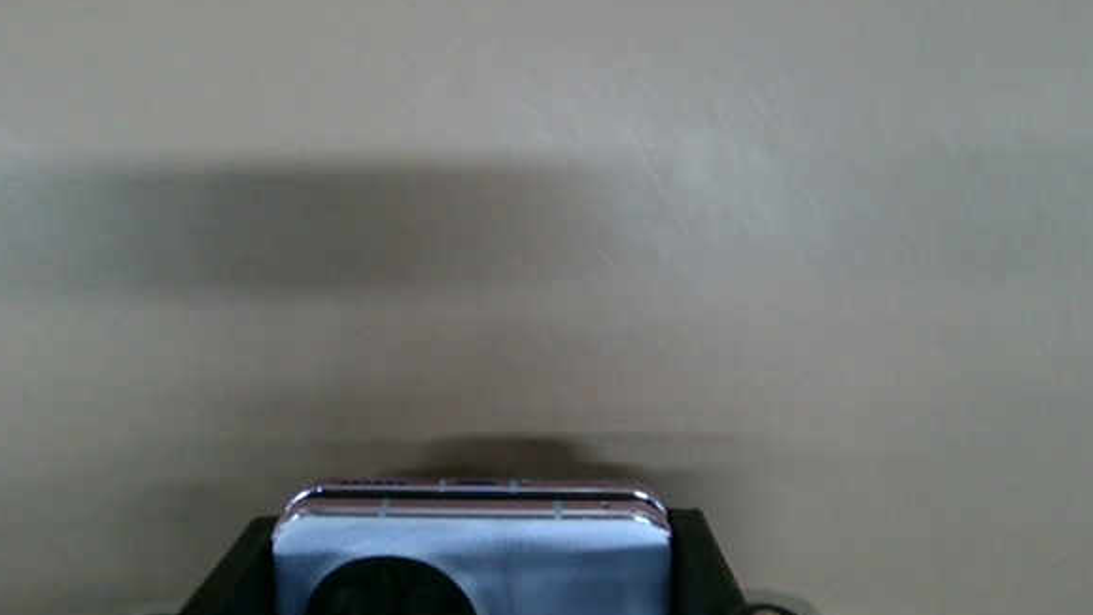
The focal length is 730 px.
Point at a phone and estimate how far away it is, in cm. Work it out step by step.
Location: (439, 597)
Endpoints: (277, 598), (668, 598)
Span in pixels = 668 − 277 = 391 px
Actual span ≈ 7.0 cm
Distance = focal length × actual span ÷ span in pixels = 730 × 7.0 ÷ 391 = 13.1 cm
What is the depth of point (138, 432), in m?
0.168
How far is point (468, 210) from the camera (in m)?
0.166
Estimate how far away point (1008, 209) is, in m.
0.170
